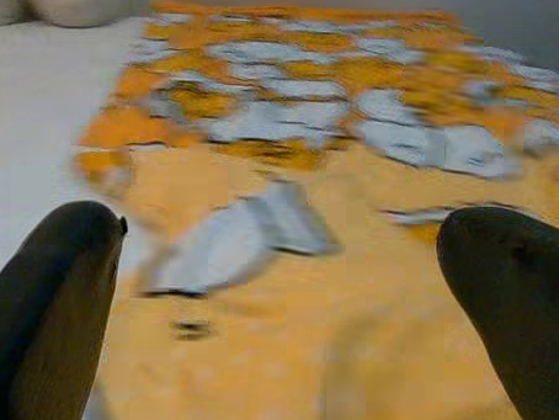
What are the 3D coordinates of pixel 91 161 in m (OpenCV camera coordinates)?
(-0.206, -0.052, 0.536)

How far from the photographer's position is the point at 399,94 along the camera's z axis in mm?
790

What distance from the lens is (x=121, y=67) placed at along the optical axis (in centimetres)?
87.5

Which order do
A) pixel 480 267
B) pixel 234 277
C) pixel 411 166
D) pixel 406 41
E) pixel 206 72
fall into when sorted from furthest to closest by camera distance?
pixel 406 41
pixel 206 72
pixel 411 166
pixel 234 277
pixel 480 267

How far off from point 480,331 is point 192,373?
0.243 metres

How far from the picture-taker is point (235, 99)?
725 millimetres

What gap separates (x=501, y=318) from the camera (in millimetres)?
88

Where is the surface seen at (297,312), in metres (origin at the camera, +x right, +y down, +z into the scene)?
(0.011, 0.064, 0.320)

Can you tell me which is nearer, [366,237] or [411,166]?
[366,237]

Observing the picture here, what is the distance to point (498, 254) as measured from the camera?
87 mm

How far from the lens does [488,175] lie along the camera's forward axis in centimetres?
56.1

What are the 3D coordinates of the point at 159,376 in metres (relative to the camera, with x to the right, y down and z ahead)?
(-0.074, 0.102, 0.311)

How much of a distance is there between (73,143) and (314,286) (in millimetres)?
414

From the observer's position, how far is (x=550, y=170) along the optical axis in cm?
55.8

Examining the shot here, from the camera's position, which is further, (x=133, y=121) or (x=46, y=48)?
(x=46, y=48)

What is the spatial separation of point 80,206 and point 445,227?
7.4cm

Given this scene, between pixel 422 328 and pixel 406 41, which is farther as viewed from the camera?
pixel 406 41

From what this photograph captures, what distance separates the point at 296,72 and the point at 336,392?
0.681 metres

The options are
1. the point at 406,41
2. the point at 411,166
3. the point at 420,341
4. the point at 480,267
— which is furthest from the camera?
the point at 406,41

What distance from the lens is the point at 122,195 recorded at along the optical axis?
49.3 cm

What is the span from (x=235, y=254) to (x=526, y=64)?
2.741 ft

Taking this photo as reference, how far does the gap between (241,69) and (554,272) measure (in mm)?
830

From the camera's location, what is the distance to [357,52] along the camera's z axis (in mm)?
997
